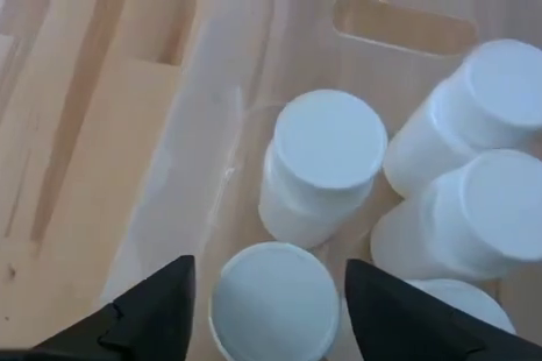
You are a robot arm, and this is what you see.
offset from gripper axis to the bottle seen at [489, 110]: 7.1 cm right; 4.5 cm up.
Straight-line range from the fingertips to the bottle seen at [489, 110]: 8.9 cm.
